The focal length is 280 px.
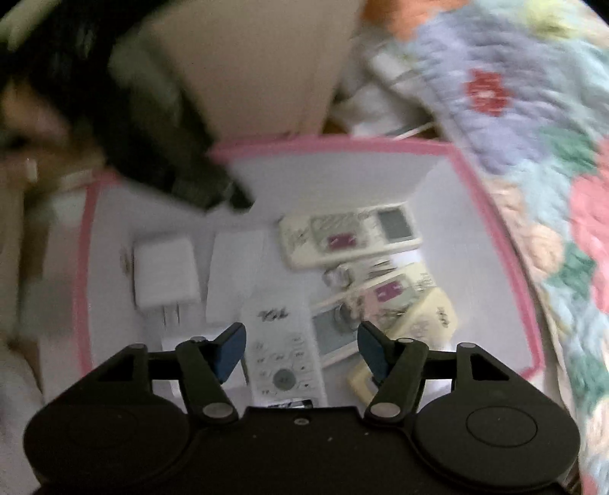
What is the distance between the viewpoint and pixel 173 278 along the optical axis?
212mm

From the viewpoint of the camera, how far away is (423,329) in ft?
0.754

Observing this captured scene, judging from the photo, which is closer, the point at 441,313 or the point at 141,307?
the point at 141,307

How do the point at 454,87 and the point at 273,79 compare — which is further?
the point at 273,79

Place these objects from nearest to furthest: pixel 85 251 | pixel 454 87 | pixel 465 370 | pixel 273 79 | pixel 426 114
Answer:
pixel 465 370
pixel 85 251
pixel 454 87
pixel 273 79
pixel 426 114

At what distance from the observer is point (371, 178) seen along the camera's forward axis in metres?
0.230

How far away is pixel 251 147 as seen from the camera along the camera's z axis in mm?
164

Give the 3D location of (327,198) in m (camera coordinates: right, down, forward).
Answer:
(0.023, -0.057, 0.244)

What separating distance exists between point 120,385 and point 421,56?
0.315m

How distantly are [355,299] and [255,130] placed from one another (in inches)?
8.36

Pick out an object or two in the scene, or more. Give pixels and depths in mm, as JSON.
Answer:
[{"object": "white charger", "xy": [164, 274], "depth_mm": 211}]

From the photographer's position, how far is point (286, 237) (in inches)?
9.99

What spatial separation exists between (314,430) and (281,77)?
28.6 cm

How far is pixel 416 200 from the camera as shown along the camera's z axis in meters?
0.273

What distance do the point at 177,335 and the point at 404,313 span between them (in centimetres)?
19.3

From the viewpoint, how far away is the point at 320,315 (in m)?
0.236

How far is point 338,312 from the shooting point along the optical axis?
23.7 cm

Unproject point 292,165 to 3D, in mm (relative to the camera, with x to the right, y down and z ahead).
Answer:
(-6, -68, 190)
